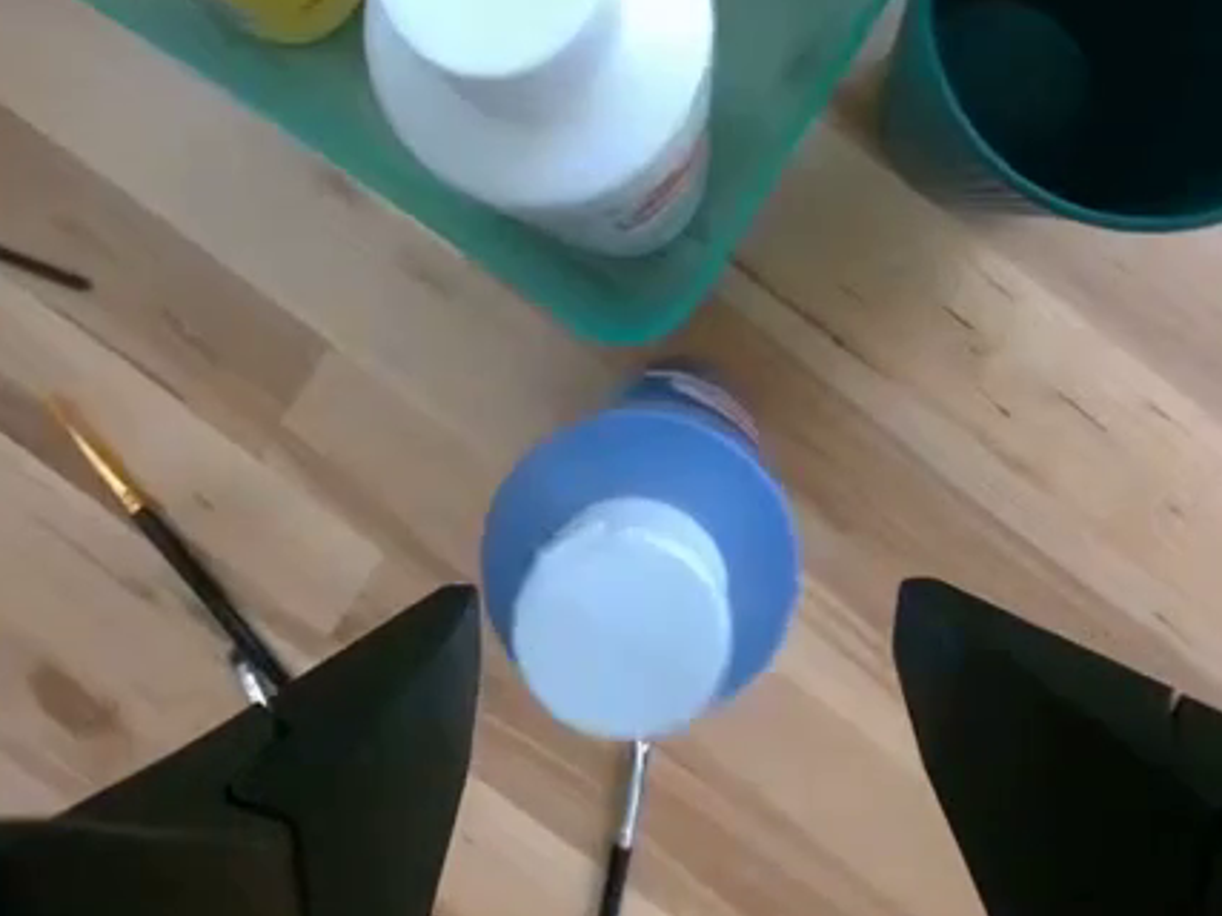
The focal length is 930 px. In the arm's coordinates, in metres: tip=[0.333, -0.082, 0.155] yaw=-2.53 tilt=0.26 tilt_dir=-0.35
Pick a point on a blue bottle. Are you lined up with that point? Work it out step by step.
Blue bottle: pixel (642, 559)
Where the gripper would land: (708, 600)
Gap right in the picture ≈ -0.009 m
Gap up in the picture ≈ 0.005 m
Picture right, in the arm's axes = (cos(yaw), sin(yaw)) = (cos(-2.53), sin(-2.53)) = (-0.819, -0.574)
Picture up, in the arm's axes = (-sin(yaw), cos(yaw)) = (0.574, -0.819)
Move = gap right · picture right + gap up · picture up = -0.009 · (-0.819, -0.574) + 0.005 · (0.574, -0.819) = (0.010, 0.001) m
New position = tip + move = (0.333, -0.082) + (0.010, 0.001) = (0.343, -0.081) m
Length of the move = √(0.010² + 0.001²) = 0.010 m
Lined up (within 0.02 m)? 0.010 < 0.02, so yes
